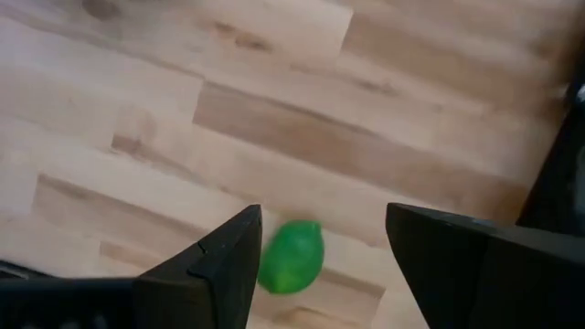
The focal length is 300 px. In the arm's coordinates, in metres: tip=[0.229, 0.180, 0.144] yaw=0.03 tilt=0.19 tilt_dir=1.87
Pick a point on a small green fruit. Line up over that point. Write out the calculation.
Small green fruit: at (292, 256)
Where the gripper would land: (320, 158)
Offset right in the image ≈ -0.021 m
Offset up in the image ≈ -0.069 m
Image right, in the arm's axes = (cos(yaw), sin(yaw)) = (cos(0.03), sin(0.03)) = (1.000, 0.030)
Image up, in the arm's axes = (-sin(yaw), cos(yaw)) = (-0.030, 1.000)
Move = offset right × image right + offset up × image up = -0.021 × (1.000, 0.030) + (-0.069) × (-0.030, 1.000) = (-0.019, -0.070) m
New position = tip + move = (0.229, 0.180) + (-0.019, -0.070) = (0.210, 0.110) m
Length of the move = √((-0.019)² + (-0.070)²) = 0.073 m
Lined up already (within 0.02 m)? 0.073 ≥ 0.02, so no
